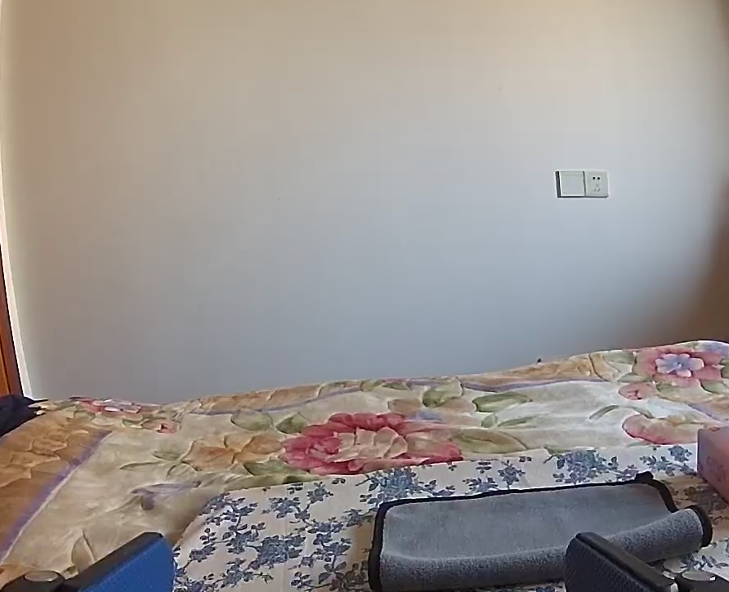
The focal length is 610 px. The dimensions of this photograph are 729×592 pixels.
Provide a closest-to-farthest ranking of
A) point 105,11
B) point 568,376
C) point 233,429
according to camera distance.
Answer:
point 233,429, point 568,376, point 105,11

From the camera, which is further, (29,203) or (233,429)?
(29,203)

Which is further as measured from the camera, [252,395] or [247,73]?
[247,73]

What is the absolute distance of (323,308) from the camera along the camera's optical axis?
1.86 m

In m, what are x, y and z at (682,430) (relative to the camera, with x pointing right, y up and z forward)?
(0.456, -0.178, 0.771)

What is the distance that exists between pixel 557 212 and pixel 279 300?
898 mm

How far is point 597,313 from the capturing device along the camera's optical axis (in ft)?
6.06

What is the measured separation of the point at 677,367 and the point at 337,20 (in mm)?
1398

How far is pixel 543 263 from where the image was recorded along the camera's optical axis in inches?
72.32

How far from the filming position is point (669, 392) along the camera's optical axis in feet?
3.18

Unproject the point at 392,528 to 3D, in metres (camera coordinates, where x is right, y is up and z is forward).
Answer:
(0.026, -0.214, 0.535)

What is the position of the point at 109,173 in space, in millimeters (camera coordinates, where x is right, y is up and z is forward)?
(-809, 417, 1818)

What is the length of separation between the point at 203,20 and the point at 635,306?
65.09 inches

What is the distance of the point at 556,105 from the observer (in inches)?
70.36

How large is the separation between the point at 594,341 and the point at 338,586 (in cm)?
159.7

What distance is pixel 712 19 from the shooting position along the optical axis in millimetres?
1730

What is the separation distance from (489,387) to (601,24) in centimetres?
139.3

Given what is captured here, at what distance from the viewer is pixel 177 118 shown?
70.93 inches

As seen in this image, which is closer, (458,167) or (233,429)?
(233,429)

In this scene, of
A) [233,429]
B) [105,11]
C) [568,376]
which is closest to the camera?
[233,429]

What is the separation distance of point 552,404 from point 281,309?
3.486 ft

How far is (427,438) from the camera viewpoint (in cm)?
86.4

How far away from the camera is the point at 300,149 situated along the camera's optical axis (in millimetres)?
1812
